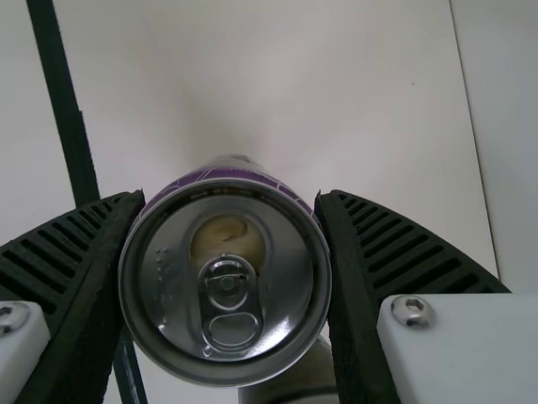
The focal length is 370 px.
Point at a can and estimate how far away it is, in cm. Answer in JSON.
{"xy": [225, 271], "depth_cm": 9.1}
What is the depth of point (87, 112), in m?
0.27
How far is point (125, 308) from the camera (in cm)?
9.2
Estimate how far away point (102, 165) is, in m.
0.27
